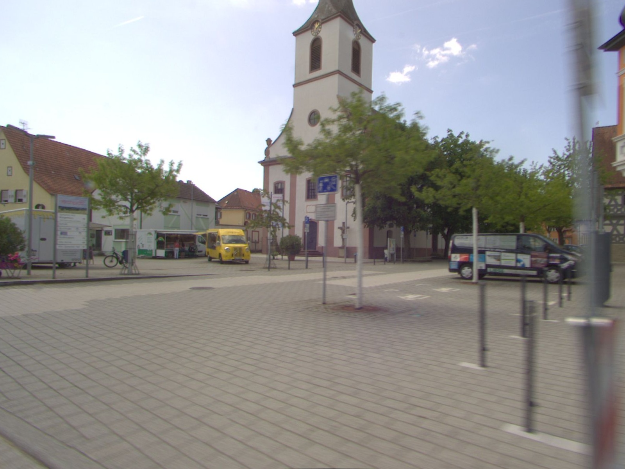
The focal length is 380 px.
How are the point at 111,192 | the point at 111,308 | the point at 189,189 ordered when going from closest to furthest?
the point at 111,308 < the point at 111,192 < the point at 189,189

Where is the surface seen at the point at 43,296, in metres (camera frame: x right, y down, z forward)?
(-7.05, 1.58, 10.33)

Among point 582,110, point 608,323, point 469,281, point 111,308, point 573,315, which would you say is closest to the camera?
point 582,110

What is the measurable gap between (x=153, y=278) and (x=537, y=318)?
1345 cm

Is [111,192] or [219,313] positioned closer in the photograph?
[219,313]

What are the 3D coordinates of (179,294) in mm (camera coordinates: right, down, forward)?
(-3891, 1684, 11428)

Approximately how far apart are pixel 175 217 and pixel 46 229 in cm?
2107

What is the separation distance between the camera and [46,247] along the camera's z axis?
19.3 meters

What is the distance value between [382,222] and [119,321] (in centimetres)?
2921

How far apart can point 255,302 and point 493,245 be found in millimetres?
10959

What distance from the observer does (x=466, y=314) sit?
823cm

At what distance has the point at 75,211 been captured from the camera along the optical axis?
14.0 m

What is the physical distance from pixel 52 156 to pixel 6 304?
42818 mm

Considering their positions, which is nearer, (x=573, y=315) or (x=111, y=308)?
(x=573, y=315)

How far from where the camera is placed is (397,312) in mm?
8571

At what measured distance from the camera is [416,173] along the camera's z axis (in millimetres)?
8016

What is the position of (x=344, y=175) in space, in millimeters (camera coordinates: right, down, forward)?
(772, -1359, 9178)

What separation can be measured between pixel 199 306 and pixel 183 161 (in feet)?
30.1

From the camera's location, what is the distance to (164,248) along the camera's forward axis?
34.7m

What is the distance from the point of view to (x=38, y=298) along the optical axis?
1006 cm

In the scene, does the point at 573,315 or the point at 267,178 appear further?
the point at 267,178

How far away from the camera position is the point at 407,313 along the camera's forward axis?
28.1 ft

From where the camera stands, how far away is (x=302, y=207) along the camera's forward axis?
45365 mm
